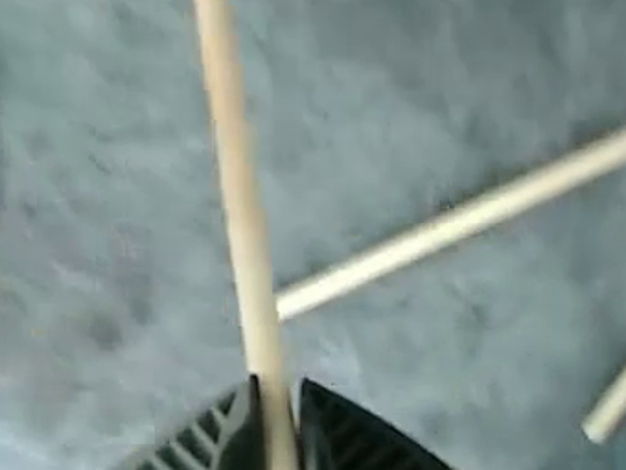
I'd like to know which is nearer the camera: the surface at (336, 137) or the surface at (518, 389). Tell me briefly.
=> The closer one is the surface at (336, 137).
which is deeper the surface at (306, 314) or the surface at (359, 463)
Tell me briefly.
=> The farther one is the surface at (306, 314).
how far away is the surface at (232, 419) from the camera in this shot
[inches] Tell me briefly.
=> Somewhere near 4.4 inches.
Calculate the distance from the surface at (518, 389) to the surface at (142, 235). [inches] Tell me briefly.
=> Best guess: 4.2 inches.
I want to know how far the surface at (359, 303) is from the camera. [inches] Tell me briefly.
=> Approximately 8.2 inches.
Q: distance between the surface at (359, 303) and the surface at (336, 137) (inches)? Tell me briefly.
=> I'd say 1.8 inches.
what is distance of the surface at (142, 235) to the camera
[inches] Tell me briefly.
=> About 7.9 inches.
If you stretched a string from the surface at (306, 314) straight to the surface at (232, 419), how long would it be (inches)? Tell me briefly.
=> 3.9 inches or so.
